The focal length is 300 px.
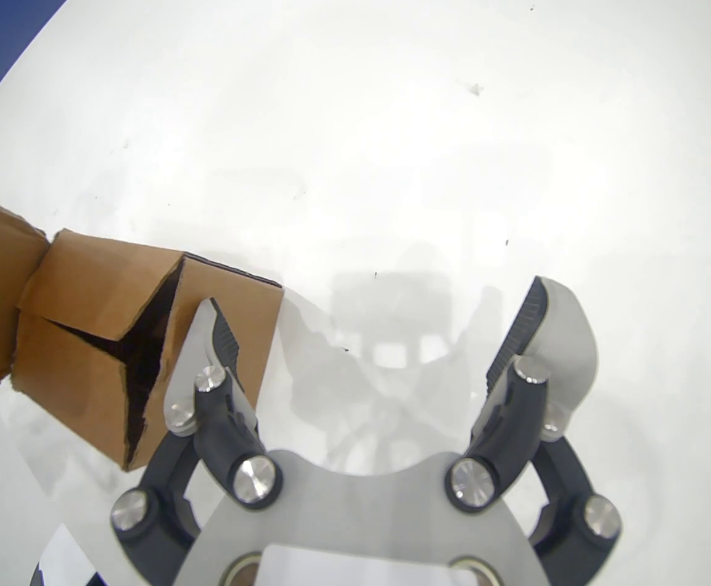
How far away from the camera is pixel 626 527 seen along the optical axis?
0.437ft

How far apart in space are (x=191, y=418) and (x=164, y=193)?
0.21m

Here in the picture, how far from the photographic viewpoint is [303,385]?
0.574 feet

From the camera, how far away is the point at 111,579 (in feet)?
0.59

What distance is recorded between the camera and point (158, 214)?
0.22m

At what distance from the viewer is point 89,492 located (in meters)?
0.19

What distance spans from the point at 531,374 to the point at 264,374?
14.7cm

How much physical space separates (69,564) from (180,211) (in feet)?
0.87

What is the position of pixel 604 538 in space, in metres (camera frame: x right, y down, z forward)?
(0.052, 0.052, 0.059)

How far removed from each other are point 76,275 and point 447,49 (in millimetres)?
255

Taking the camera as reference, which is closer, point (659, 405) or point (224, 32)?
point (659, 405)

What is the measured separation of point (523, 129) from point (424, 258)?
0.337ft

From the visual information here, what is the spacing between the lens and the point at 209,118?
227mm

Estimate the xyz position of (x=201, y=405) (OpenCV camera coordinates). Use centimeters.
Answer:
(-3.9, 2.9, 7.6)

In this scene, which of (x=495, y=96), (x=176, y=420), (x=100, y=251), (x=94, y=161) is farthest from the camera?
(x=94, y=161)

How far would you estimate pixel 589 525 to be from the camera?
0.198 ft

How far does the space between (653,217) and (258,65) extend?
11.51 inches

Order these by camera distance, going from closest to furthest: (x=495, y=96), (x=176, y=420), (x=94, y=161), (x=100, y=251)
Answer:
(x=176, y=420), (x=100, y=251), (x=495, y=96), (x=94, y=161)

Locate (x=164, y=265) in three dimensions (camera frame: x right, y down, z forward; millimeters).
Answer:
(-64, -9, 99)

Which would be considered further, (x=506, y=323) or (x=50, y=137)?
(x=50, y=137)

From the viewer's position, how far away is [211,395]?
7.8 cm

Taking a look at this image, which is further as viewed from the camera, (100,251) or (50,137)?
(50,137)

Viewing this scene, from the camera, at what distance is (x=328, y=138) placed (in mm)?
203
